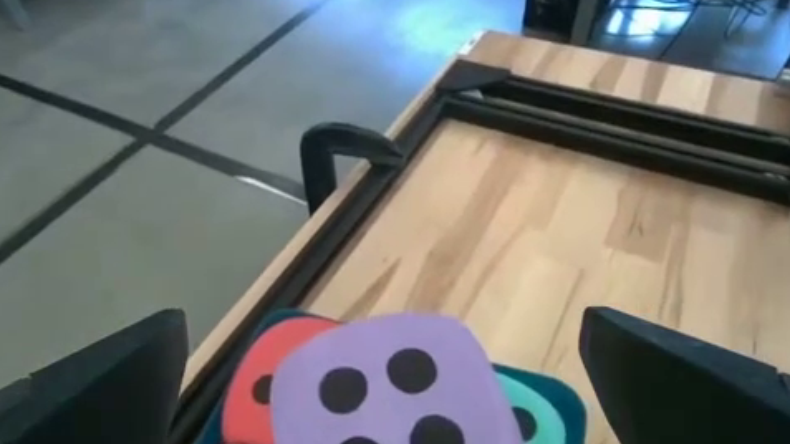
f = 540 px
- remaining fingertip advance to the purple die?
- Approx. 4.6 centimetres
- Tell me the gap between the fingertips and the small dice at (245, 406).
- Approx. 18.5 centimetres
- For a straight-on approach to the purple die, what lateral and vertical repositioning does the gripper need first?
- Right: 0.7 centimetres, down: 6.4 centimetres
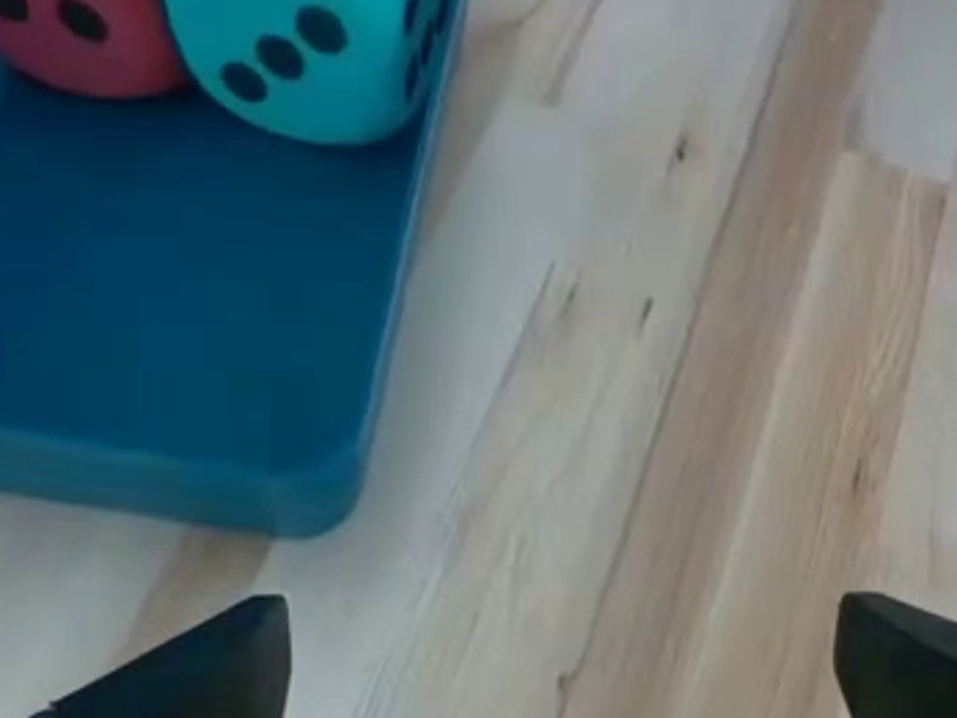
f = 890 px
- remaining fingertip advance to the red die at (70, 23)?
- Approx. 23.7 centimetres
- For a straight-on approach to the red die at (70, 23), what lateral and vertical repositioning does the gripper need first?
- Left: 15.6 centimetres, up: 9.7 centimetres
